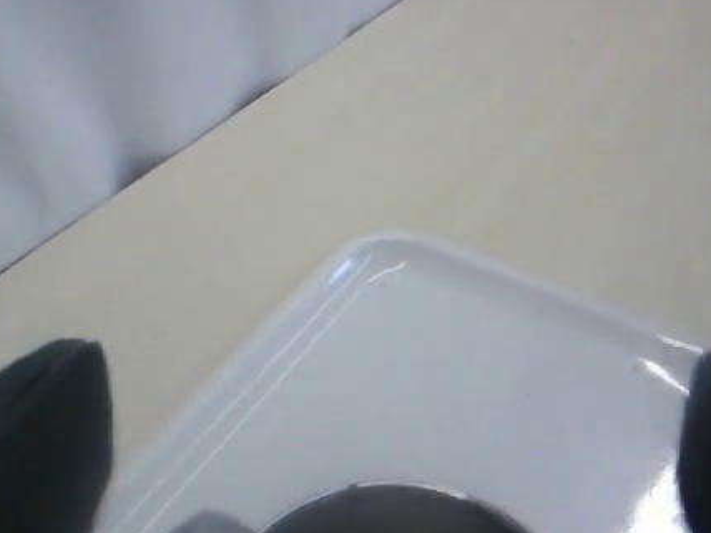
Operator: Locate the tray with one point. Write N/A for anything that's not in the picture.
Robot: <512, 376>
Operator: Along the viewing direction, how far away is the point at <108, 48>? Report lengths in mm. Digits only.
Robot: 383
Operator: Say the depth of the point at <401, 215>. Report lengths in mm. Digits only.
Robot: 395
